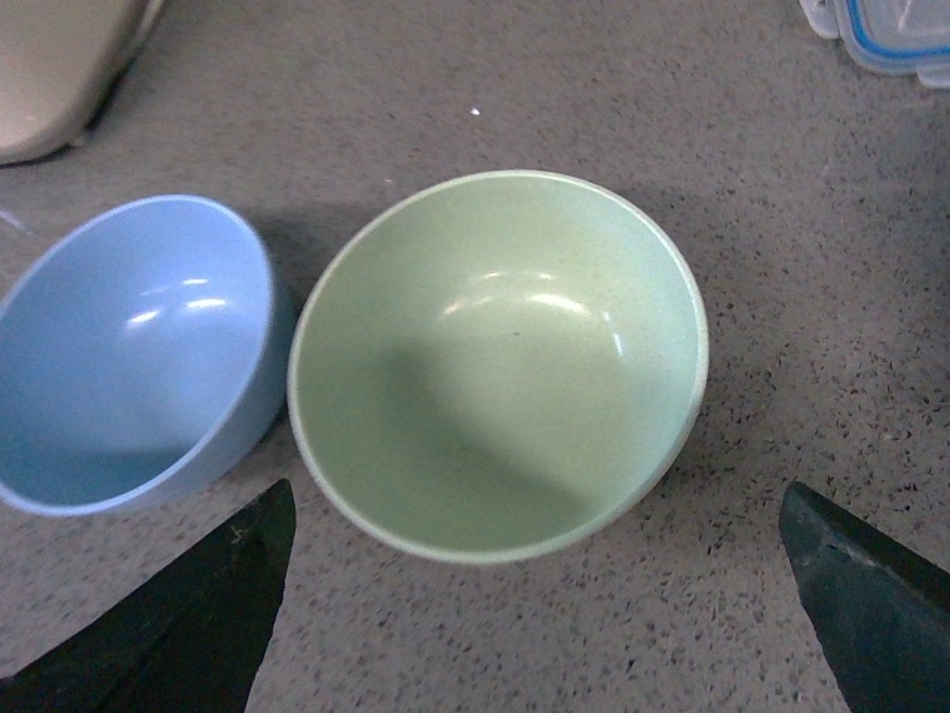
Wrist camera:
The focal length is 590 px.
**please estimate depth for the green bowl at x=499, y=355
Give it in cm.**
23.6 cm.

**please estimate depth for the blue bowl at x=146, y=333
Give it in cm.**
27.8 cm.

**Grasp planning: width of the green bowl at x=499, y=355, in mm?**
130 mm.

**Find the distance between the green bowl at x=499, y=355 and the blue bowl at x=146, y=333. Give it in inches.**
6.7 in.

